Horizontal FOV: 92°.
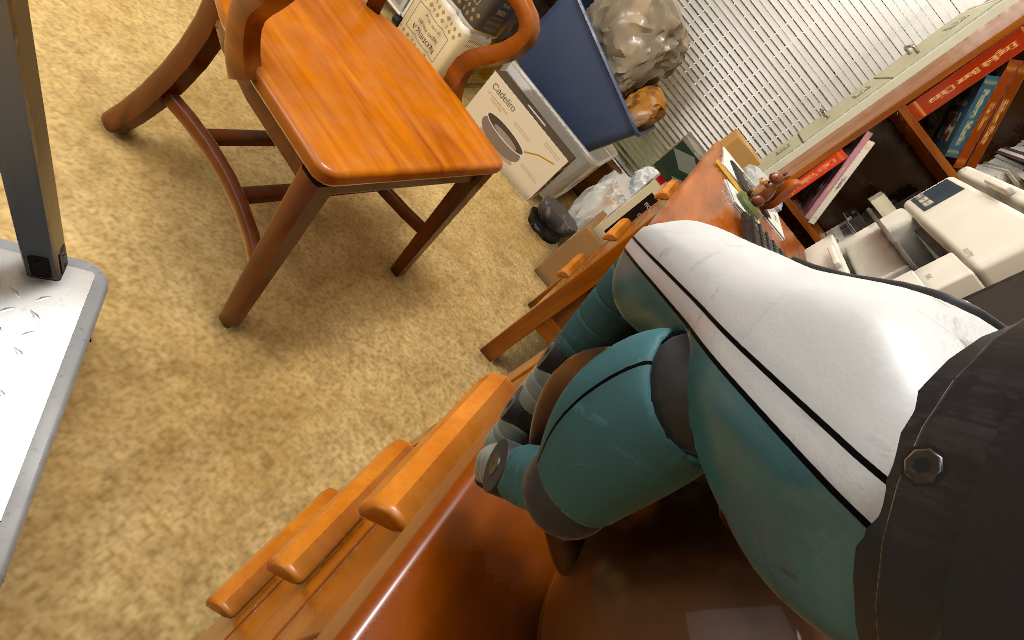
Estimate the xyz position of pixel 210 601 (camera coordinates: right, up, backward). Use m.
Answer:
(-0.301, -0.281, -0.499)

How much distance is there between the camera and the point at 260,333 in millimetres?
1012

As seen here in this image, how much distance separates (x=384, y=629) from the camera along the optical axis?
15.5 centimetres

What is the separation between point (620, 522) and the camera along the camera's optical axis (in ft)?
0.516

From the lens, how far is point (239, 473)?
33.64 inches

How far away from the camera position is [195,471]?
81.3 cm

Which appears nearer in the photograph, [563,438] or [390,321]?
[563,438]

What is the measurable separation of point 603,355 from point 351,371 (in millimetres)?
1082

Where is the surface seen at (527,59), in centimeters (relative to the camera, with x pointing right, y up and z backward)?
(6.3, 106.4, -204.1)

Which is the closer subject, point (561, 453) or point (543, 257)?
point (561, 453)

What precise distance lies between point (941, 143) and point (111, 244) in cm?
195.5

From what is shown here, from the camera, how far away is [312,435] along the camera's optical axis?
97.4 cm

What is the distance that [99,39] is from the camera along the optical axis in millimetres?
1120

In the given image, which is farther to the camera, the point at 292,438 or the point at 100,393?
the point at 292,438

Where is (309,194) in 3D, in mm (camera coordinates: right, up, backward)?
(-304, 189, -751)

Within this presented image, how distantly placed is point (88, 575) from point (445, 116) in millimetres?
953

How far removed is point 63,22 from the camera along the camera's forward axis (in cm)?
108.1

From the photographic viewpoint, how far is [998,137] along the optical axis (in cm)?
141.1

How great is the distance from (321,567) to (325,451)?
606 millimetres

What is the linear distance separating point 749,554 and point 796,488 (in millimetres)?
18

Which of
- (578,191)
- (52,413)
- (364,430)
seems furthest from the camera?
(578,191)

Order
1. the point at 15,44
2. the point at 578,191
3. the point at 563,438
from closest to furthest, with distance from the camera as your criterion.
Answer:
the point at 563,438
the point at 15,44
the point at 578,191

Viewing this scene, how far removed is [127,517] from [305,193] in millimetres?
539
